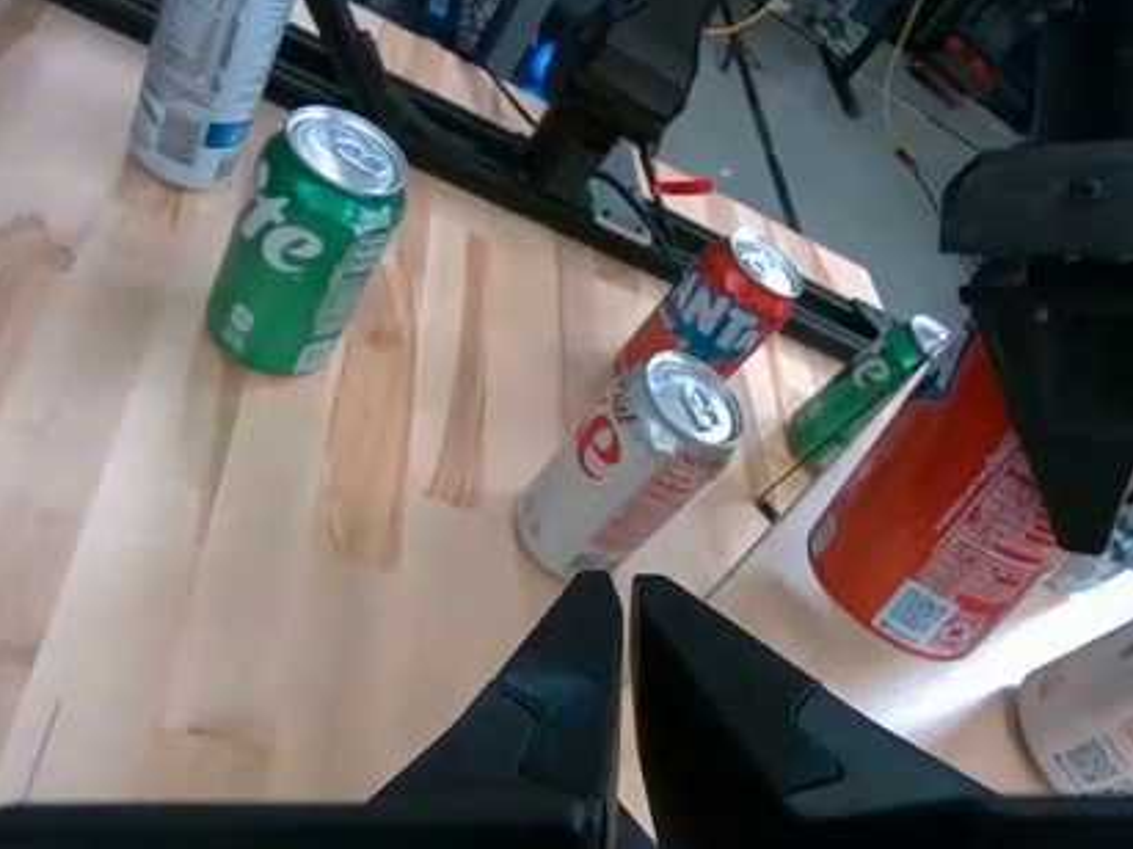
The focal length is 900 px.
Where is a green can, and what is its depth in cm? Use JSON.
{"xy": [326, 202], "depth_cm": 37.0}
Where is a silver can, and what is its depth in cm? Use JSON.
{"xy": [651, 447], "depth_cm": 39.5}
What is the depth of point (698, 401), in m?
0.412
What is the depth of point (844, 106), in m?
4.425
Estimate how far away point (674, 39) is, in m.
0.561
